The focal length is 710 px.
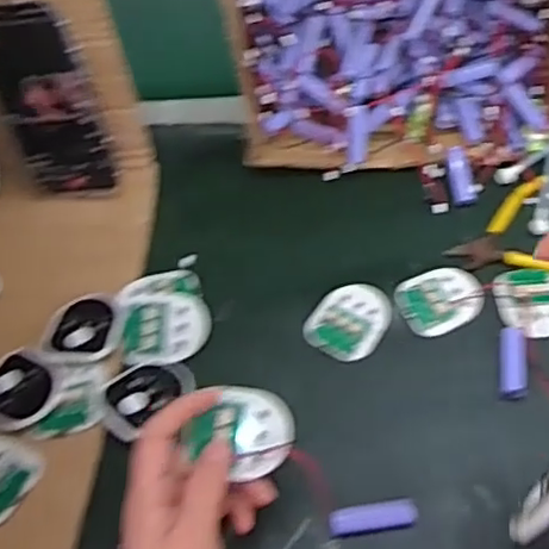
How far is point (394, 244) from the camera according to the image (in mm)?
576

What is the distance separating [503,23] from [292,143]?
0.215 meters

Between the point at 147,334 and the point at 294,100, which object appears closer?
the point at 147,334

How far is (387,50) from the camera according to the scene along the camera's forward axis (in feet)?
1.974

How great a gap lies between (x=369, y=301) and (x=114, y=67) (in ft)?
0.879

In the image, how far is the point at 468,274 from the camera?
21.43 inches

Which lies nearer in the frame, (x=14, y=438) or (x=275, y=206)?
(x=14, y=438)

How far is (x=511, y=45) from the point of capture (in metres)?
0.592

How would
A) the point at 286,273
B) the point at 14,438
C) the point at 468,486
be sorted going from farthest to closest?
the point at 286,273 → the point at 14,438 → the point at 468,486

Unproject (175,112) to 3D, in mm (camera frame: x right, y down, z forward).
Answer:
(-93, -159, 696)

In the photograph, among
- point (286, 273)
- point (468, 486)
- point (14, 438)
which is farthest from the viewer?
point (286, 273)

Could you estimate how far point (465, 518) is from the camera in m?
0.445

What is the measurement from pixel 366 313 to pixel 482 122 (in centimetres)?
21.3

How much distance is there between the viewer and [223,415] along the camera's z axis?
43.3 cm

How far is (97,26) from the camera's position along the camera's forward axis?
534mm

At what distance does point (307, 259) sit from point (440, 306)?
0.116m

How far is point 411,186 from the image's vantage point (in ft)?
1.989

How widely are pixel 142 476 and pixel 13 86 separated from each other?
0.313 metres

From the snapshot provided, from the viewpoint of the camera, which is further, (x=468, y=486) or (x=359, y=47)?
(x=359, y=47)

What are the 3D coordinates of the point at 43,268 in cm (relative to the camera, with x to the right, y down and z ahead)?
(-17.4, -0.8, 58.8)

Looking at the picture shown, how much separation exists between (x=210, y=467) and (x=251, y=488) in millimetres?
35

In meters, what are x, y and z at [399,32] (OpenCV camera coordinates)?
(0.110, -0.213, 0.594)

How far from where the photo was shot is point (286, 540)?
0.461m
